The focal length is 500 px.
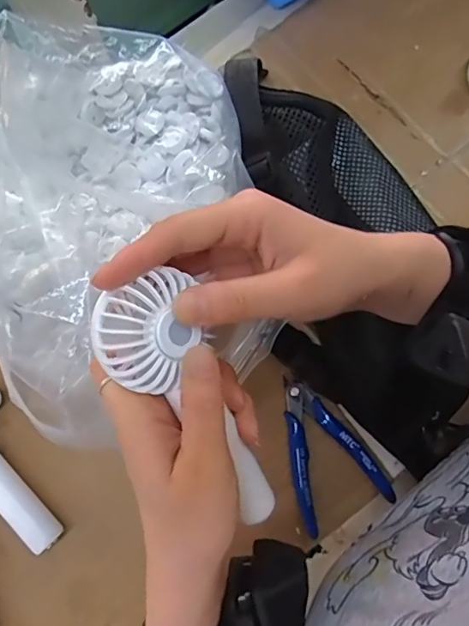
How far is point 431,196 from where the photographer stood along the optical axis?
423 millimetres

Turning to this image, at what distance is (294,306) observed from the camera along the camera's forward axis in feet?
0.724

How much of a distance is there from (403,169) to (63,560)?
0.412 m

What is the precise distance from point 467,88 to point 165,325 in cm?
38.1

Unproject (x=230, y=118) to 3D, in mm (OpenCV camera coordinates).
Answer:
(-3, -135, 347)

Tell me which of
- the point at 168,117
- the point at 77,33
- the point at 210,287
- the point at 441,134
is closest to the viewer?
the point at 210,287

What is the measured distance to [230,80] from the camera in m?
0.351

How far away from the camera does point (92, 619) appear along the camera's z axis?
36.3 cm

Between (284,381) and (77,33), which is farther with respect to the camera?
(284,381)

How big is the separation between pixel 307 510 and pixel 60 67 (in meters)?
0.345

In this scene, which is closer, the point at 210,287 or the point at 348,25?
the point at 210,287

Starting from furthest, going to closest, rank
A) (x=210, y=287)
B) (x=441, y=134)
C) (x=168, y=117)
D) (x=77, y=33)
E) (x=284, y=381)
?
1. (x=441, y=134)
2. (x=284, y=381)
3. (x=168, y=117)
4. (x=77, y=33)
5. (x=210, y=287)

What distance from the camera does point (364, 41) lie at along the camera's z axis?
441mm

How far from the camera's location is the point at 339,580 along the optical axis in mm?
257

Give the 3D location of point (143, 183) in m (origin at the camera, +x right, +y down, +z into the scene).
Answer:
(-0.061, -0.087, 0.339)

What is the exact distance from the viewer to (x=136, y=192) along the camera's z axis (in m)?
0.336

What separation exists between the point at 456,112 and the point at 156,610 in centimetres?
44.5

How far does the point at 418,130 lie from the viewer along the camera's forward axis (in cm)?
43.6

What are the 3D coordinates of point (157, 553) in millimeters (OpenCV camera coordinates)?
(-36, 113, 235)

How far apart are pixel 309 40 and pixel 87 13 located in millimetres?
207

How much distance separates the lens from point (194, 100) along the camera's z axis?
0.353 meters

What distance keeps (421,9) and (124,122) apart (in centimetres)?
29.5
